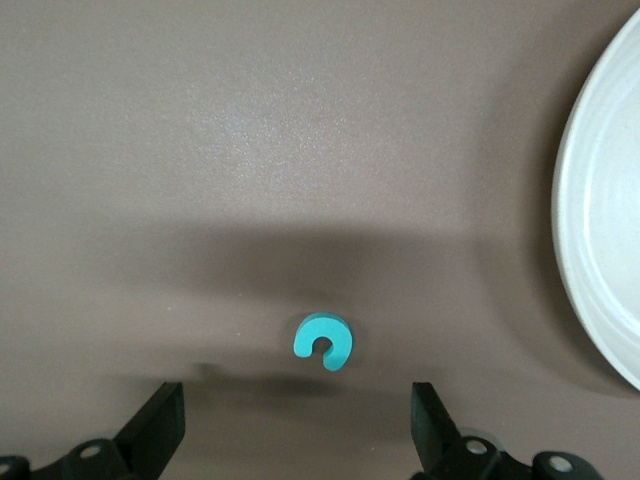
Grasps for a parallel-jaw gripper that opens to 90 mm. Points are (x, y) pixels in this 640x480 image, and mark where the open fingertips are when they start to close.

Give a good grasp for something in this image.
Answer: [[269, 347], [373, 326]]

